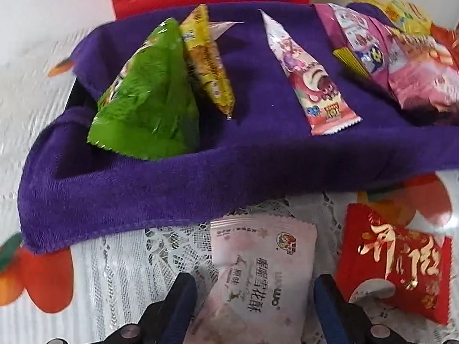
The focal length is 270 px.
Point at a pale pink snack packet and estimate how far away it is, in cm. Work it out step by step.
Pixel: (255, 297)
Edge pixels: (212, 283), (307, 305)
Size in pixels = √((307 − 212)² + (305 − 283)²) = 98 px
Physical size ≈ 4.6 cm
Depth = focal length × physical size / size in pixels = 270 × 4.6 / 98 = 12.7 cm
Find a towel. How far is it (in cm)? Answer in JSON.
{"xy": [172, 188], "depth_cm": 11.4}
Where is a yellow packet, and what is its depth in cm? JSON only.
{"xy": [209, 62], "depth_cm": 13.5}
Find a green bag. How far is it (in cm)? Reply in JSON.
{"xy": [148, 105], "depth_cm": 10.3}
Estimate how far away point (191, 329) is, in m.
0.113
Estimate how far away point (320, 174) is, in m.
0.133
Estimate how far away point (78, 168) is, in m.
0.116
